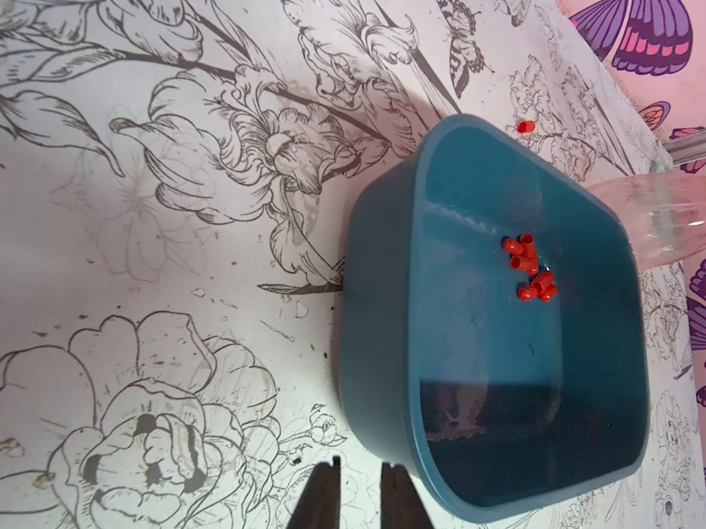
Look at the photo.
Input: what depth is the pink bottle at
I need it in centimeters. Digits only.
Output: 32.0
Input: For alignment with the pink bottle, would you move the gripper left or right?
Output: right
